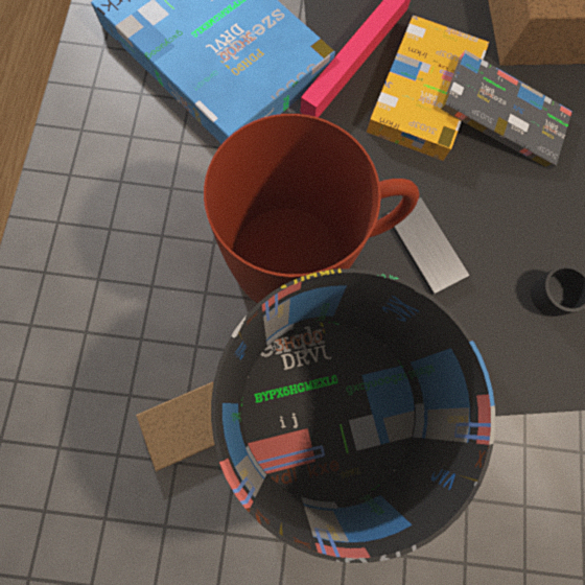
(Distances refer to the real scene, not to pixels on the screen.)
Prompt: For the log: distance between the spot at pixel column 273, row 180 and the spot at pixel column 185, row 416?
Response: ~173 mm

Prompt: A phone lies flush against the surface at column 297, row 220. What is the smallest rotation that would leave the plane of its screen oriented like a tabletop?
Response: ~0°

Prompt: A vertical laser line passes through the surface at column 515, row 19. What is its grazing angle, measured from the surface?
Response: ~0°

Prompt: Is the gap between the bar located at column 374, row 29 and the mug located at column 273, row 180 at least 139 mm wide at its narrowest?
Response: no

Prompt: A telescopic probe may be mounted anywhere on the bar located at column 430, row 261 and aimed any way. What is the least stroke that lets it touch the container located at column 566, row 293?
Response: ~50 mm

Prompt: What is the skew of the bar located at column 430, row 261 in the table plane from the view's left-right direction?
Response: ~63°

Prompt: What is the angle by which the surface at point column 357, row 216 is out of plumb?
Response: ~3°

